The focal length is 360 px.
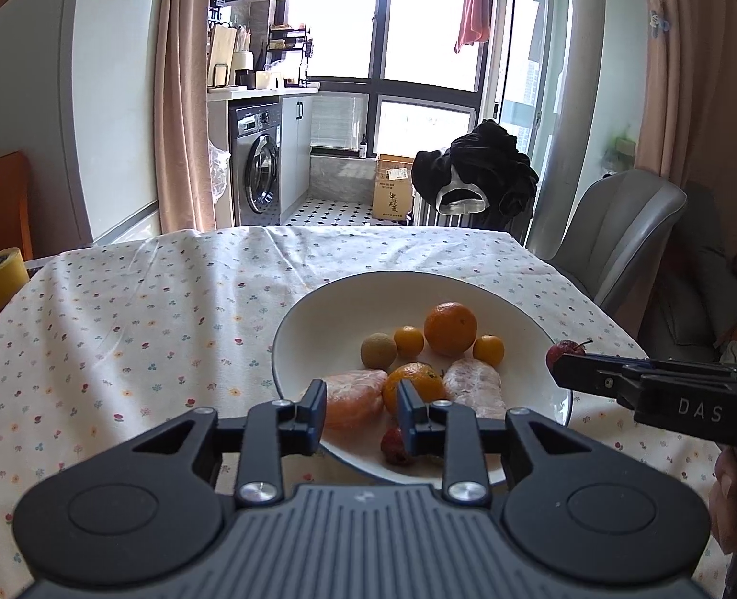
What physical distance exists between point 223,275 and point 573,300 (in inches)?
15.56

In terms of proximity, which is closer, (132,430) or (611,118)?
(132,430)

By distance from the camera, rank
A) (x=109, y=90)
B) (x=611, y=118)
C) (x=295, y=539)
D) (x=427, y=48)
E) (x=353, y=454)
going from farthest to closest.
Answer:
(x=427, y=48) → (x=611, y=118) → (x=109, y=90) → (x=353, y=454) → (x=295, y=539)

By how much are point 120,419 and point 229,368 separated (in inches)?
3.50

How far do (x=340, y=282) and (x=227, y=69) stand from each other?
1610 mm

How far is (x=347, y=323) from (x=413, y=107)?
264.8 cm

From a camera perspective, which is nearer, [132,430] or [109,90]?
[132,430]

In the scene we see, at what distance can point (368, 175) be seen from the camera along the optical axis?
8.729 feet

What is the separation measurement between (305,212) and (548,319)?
2.32 m

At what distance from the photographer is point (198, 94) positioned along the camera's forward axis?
0.94m

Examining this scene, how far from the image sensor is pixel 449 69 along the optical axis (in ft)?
7.17

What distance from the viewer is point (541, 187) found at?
1.17 metres

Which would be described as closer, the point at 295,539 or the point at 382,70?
the point at 295,539

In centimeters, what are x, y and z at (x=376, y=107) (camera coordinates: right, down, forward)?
(6.6, -146.4, 243.0)

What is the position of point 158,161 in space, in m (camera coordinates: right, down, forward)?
(-0.662, -0.440, 0.921)

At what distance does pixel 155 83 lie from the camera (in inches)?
31.22

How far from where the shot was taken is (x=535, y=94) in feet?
3.99

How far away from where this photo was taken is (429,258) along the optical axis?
0.43 m

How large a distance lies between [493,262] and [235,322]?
0.32 metres

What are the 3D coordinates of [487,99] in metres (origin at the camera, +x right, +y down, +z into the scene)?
(0.858, -1.436, 2.170)

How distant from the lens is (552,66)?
1.09 m

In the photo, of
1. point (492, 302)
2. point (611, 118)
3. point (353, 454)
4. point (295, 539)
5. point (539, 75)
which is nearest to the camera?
point (295, 539)

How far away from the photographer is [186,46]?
805 mm
